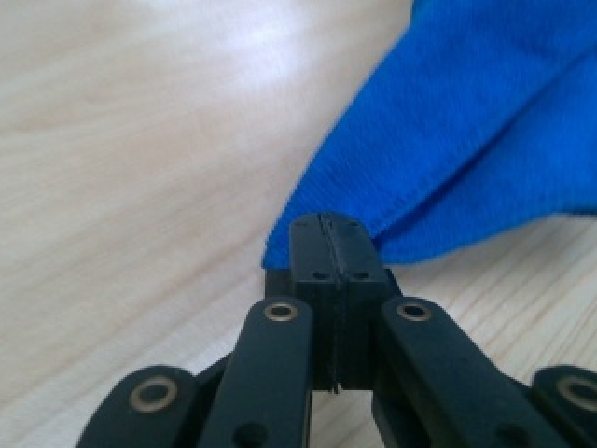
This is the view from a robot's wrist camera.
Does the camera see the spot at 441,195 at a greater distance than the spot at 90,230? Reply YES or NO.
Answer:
NO.
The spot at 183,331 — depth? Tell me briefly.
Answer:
The camera is 4.8 inches from the spot at 183,331.
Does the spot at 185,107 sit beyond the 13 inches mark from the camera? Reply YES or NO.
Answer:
NO.
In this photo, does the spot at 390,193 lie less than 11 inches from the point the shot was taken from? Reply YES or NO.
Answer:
YES.
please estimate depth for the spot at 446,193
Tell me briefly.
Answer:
Roughly 4.6 inches from the viewpoint.
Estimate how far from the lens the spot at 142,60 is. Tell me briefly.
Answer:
Estimated at 7.4 inches.
